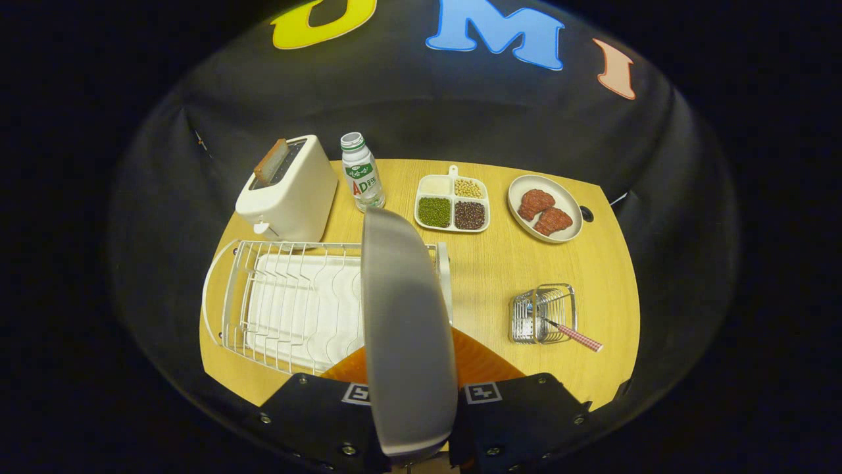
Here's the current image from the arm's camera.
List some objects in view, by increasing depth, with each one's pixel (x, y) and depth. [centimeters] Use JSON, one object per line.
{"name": "bread slice", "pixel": [265, 170], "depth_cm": 26.9}
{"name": "white toaster", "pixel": [293, 203], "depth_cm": 29.3}
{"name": "white dish rack", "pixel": [289, 307], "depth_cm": 32.4}
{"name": "white plastic bottle", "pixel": [361, 174], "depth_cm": 33.7}
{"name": "brown meat patty", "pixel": [552, 220], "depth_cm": 44.4}
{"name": "brown meat patty", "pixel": [533, 201], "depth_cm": 46.9}
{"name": "white divided plate", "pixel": [565, 201], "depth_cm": 48.0}

